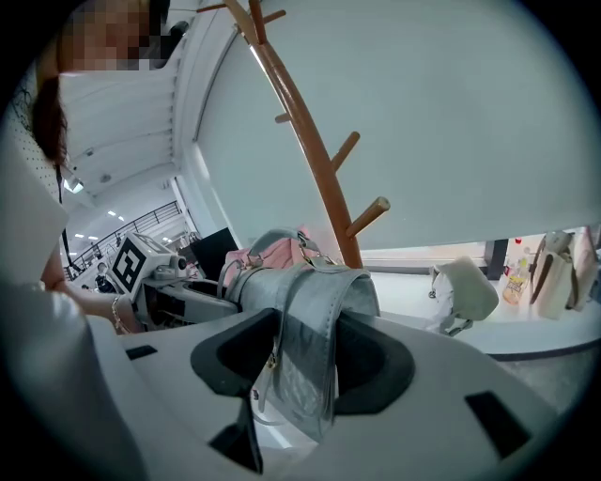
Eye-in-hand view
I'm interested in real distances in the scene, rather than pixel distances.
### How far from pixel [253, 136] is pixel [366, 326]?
approximately 122.7 centimeters

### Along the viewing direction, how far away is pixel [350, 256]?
approximately 23.4 centimeters

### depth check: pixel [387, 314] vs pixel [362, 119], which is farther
pixel [387, 314]

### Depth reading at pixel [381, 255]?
approximately 89.7 centimeters

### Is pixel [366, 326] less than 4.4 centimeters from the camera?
nope

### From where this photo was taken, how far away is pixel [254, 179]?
approximately 111.8 centimeters

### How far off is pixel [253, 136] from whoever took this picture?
approximately 89.4 centimeters

